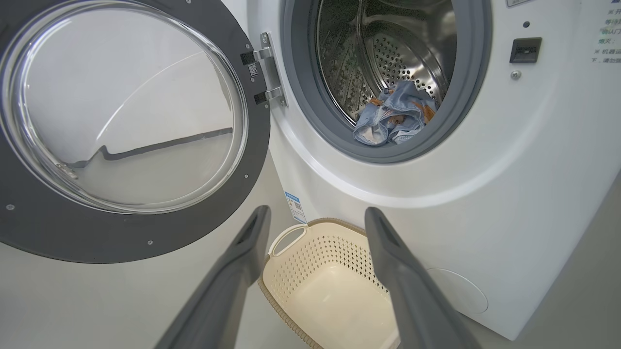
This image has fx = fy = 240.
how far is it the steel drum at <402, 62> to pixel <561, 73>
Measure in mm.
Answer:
454 millimetres.
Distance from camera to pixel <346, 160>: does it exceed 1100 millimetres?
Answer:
Nope.
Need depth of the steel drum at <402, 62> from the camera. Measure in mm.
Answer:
594 millimetres.
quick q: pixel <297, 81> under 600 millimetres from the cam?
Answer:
Yep.
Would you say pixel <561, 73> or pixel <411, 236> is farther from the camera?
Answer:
Pixel <411, 236>.
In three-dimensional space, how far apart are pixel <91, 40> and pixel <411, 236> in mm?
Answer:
565 millimetres.
